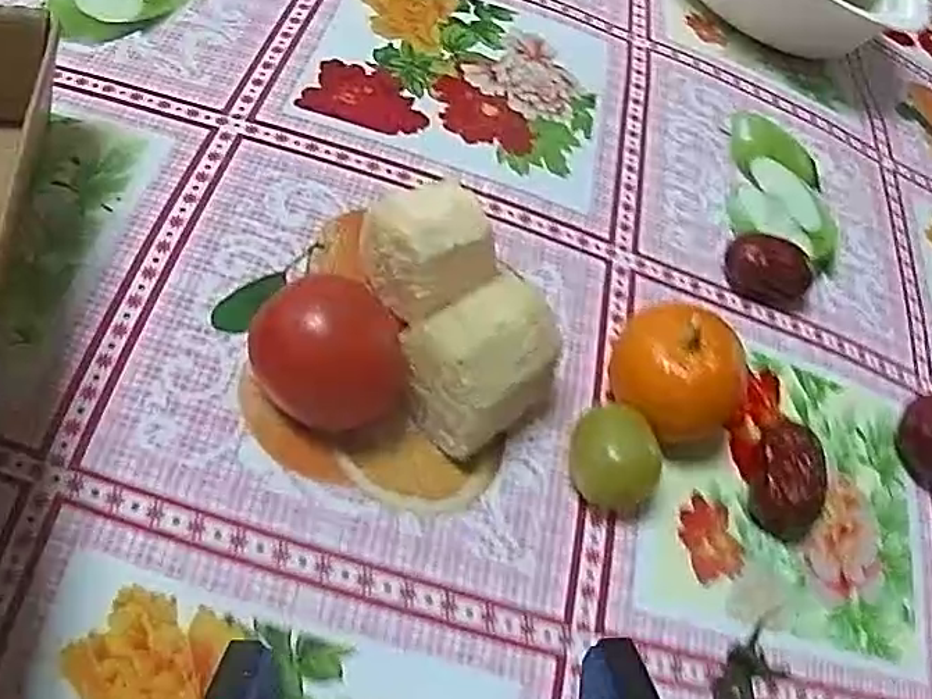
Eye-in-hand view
### To grasp the green fruit @ <613, 448>, what opening width is needed? Answer in inches. Answer in a sentence.
A gripper closing on the green fruit @ <613, 448> needs an opening of about 0.9 in.

### camera to the red tomato @ <328, 360> distance pls
Answer in inches. Answer in a sentence.
The depth at the red tomato @ <328, 360> is 7.1 in.

### Tell me the width of the red tomato @ <328, 360> in the real world. Answer in inches. Answer in a sentence.
A gripper closing on the red tomato @ <328, 360> needs an opening of about 1.2 in.

